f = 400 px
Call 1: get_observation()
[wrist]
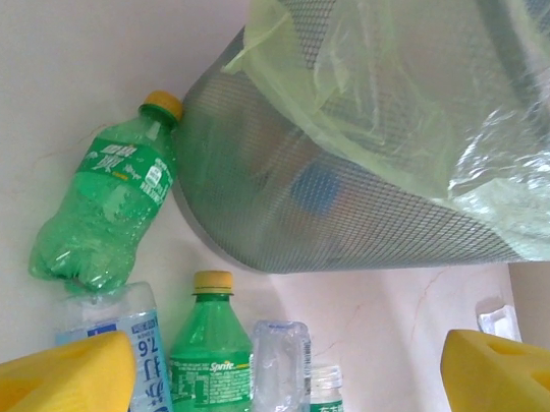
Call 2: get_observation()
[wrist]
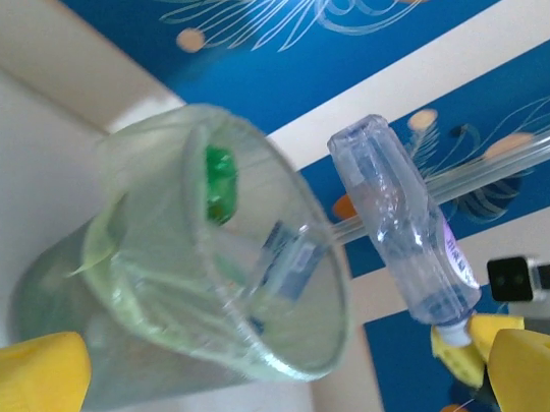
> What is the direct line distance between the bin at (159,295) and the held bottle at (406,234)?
About 184 mm apart.
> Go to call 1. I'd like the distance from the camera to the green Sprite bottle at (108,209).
Depth: 254 mm.
